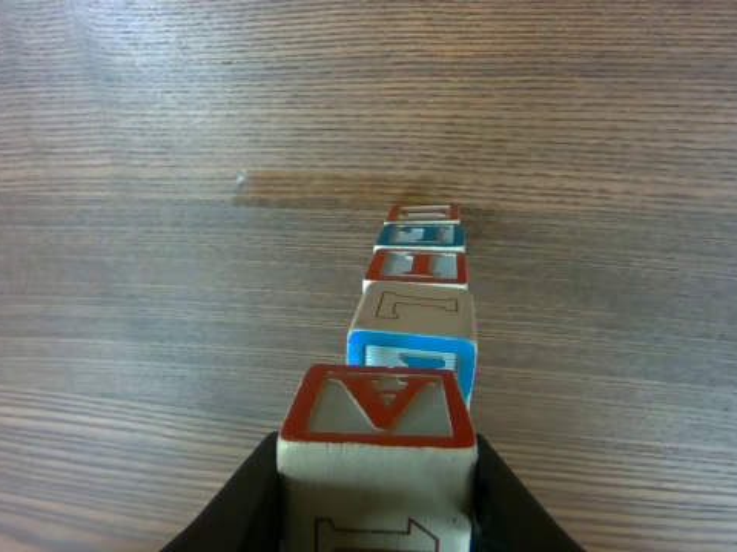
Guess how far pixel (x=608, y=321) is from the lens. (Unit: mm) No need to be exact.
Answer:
228 mm
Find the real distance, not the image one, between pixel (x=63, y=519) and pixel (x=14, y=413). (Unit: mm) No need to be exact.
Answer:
85 mm
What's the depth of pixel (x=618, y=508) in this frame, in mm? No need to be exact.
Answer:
264 mm
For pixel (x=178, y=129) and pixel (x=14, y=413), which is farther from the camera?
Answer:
pixel (x=14, y=413)
